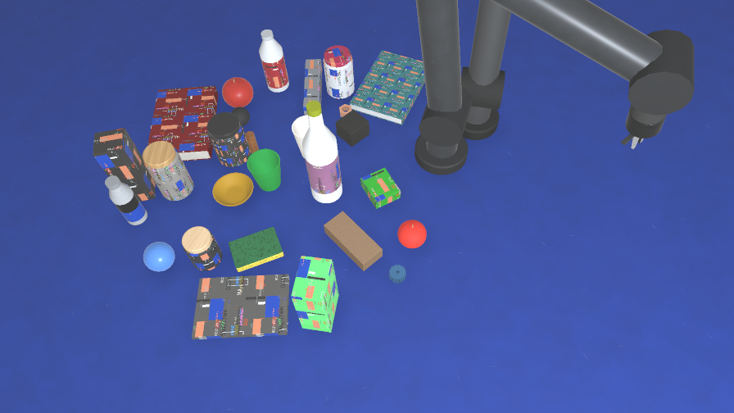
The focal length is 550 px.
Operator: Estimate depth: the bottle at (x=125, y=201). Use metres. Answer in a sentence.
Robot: From where the picture was taken, the bottle at (x=125, y=201) is about 1.25 metres away.
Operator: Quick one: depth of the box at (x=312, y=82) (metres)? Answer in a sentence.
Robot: The box at (x=312, y=82) lies at roughly 1.51 metres from the camera.
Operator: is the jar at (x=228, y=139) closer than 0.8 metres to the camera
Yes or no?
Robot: No.
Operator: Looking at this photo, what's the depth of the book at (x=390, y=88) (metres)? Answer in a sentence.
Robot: Seen from the camera, the book at (x=390, y=88) lies at a depth of 1.52 metres.
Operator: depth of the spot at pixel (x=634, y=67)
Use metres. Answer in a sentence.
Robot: The z-distance from the camera to the spot at pixel (x=634, y=67) is 0.95 metres.
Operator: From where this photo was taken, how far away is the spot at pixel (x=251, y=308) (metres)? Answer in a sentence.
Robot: Looking through the camera, the spot at pixel (x=251, y=308) is about 1.19 metres away.
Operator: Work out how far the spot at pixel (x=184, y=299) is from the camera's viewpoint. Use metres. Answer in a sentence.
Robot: The spot at pixel (x=184, y=299) appears at a camera distance of 1.21 metres.
